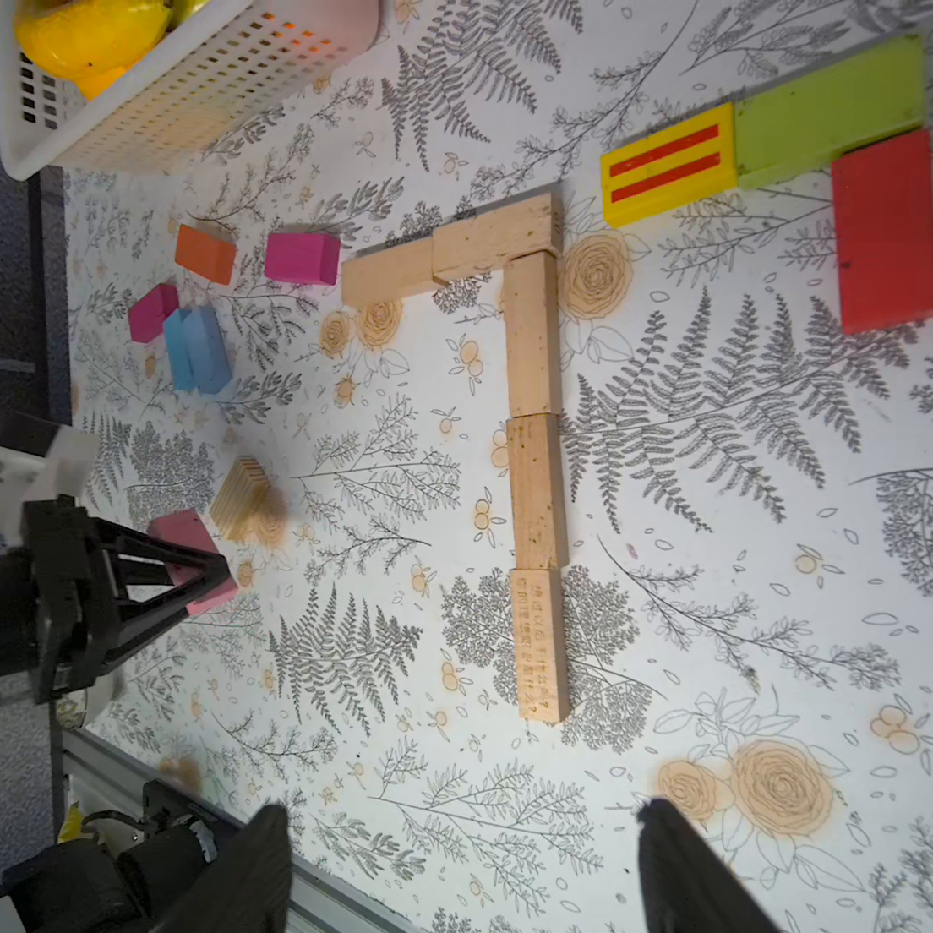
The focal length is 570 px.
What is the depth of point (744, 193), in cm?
24.7
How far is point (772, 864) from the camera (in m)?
0.253
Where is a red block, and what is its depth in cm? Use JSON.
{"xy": [881, 177], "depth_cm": 20.8}
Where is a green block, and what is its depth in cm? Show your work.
Pixel: (853, 103)
Edge pixels: (814, 71), (847, 152)
Size in pixels = √((847 − 814)² + (152 − 71)²) = 87 px
Physical size ≈ 3.3 cm
Distance from the camera = focal length × physical size ÷ size in pixels = 570 × 3.3 ÷ 87 = 21.6 cm
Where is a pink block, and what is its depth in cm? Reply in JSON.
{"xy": [301, 255], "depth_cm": 38.9}
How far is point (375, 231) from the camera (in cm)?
36.8
